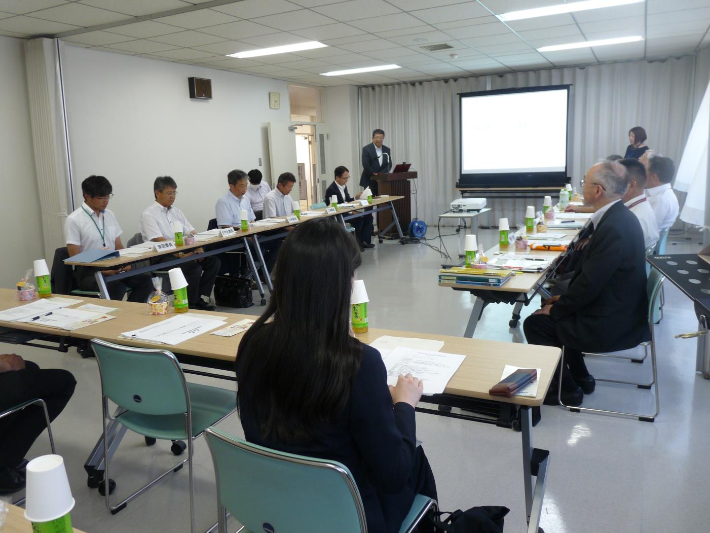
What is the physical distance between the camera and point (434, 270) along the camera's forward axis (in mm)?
6391

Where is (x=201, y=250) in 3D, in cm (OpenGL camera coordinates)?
(-138, 14, -482)

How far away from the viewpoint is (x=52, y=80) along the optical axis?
5.59 m

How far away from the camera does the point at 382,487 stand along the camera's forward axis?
1.22 metres

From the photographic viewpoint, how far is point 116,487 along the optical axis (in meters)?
2.32

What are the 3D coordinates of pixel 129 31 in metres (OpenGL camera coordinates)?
(-2.26, 2.36, -5.38)

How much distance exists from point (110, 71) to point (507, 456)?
6224 mm

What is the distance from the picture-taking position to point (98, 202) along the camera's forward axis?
412 centimetres

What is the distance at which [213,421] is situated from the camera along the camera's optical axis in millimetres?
1984

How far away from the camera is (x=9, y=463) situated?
2.23 m

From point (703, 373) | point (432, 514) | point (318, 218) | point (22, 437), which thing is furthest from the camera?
point (703, 373)

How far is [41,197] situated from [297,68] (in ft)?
13.4

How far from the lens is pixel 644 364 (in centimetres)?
344

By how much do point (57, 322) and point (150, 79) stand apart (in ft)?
17.5

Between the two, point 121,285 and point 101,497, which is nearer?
point 101,497

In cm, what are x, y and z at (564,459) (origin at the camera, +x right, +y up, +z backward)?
(94, -86, -240)

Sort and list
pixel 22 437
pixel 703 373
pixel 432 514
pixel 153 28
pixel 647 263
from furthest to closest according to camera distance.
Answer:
pixel 153 28
pixel 647 263
pixel 703 373
pixel 22 437
pixel 432 514

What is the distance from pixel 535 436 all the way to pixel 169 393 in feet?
5.75

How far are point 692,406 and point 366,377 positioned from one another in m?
2.48

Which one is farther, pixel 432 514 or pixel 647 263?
pixel 647 263

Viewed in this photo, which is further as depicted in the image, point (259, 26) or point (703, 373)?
point (259, 26)

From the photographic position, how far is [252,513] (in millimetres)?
1221

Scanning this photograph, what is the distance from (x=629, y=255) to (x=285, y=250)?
2.13m
